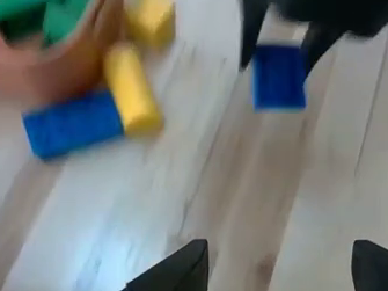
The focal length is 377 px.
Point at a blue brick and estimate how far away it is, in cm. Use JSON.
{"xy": [72, 123], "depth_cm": 26.9}
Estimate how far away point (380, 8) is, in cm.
14.1
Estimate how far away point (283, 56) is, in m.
0.248
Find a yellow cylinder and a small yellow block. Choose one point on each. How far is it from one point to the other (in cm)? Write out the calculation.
Yellow cylinder: pixel (130, 90), depth ≈ 27.7 cm
Small yellow block: pixel (151, 19), depth ≈ 29.0 cm
Difference across the image ≈ 6.1 cm
Depth difference = 29.0 − 27.7 = 1.3 cm
Straight-line distance = √(difference across the image² + depth difference²) = √(6.1² + 1.3²) = 6.2 cm
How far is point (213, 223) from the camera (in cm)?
28.6
